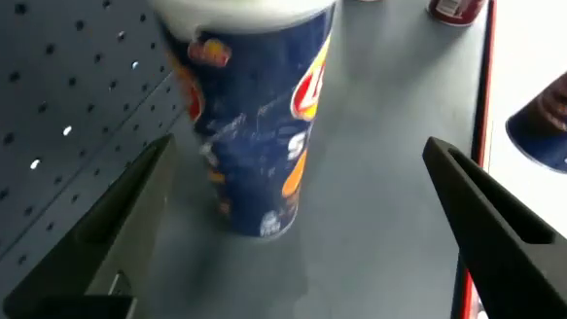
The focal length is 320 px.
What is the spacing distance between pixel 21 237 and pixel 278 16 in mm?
226

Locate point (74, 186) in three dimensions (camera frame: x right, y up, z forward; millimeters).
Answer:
(-156, -20, 234)

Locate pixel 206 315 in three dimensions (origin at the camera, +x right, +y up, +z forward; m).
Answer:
(-0.055, -0.112, 0.226)

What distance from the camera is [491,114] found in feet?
1.108

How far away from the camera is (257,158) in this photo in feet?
0.509

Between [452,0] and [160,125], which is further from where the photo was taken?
[452,0]

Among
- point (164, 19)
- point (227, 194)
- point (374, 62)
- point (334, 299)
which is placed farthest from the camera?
point (374, 62)

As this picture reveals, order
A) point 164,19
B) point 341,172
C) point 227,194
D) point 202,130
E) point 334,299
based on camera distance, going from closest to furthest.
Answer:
1. point 164,19
2. point 202,130
3. point 227,194
4. point 334,299
5. point 341,172

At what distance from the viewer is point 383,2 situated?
45.7cm

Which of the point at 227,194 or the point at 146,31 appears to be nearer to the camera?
the point at 227,194

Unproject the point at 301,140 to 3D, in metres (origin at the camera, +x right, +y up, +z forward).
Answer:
(0.009, 0.009, 0.162)

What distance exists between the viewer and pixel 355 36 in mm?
411

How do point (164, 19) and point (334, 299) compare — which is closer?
point (164, 19)

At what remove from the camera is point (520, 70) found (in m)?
0.389

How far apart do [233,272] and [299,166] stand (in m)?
0.110

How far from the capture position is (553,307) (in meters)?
0.069

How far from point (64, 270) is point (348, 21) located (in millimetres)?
440

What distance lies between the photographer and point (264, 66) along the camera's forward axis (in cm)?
10.9

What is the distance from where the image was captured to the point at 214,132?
0.460 ft

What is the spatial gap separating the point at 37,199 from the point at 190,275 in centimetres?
11.6

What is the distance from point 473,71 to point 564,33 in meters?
0.200

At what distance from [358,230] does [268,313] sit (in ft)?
0.312

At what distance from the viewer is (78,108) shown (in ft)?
0.709
